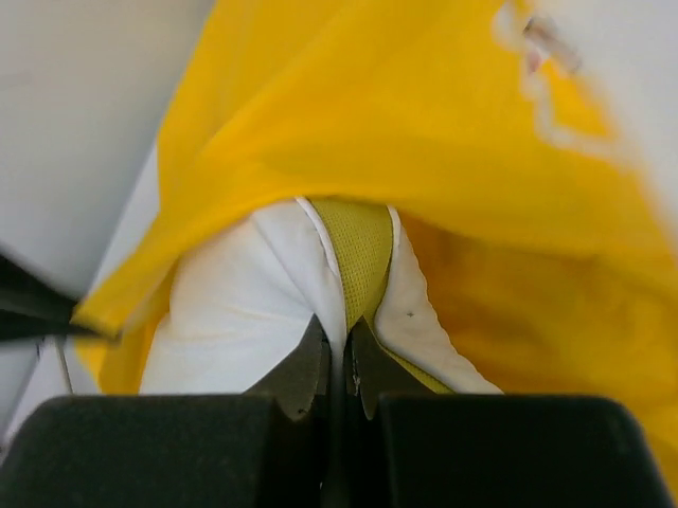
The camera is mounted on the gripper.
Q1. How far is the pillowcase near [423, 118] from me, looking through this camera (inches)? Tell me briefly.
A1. The estimated depth of the pillowcase near [423, 118] from the camera is 9.3 inches.

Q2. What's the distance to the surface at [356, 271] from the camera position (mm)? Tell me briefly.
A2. The depth of the surface at [356, 271] is 128 millimeters.

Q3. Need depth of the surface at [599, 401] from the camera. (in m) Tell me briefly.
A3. Looking through the camera, the surface at [599, 401] is about 0.034 meters away.

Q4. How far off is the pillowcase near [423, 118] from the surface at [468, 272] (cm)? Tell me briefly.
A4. The surface at [468, 272] and the pillowcase near [423, 118] sit about 9.1 centimeters from each other.

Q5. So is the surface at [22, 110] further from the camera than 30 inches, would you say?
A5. Nope.

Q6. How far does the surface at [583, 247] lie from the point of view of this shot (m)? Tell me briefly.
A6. The z-distance from the camera to the surface at [583, 247] is 0.197 meters.

